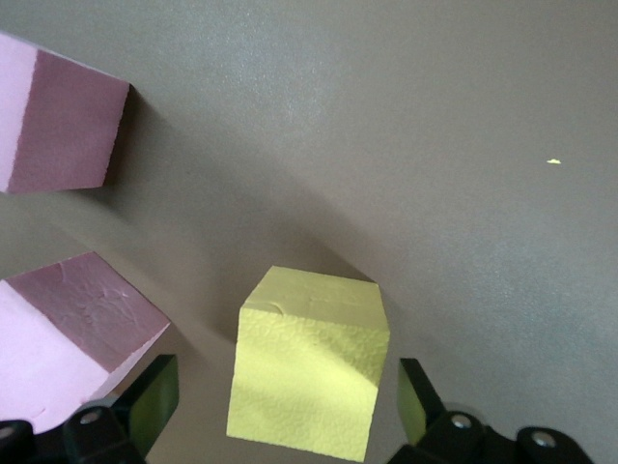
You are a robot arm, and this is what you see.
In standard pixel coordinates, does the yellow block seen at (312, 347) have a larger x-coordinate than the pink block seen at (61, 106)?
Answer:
Yes
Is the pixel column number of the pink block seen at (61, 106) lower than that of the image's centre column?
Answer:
Yes
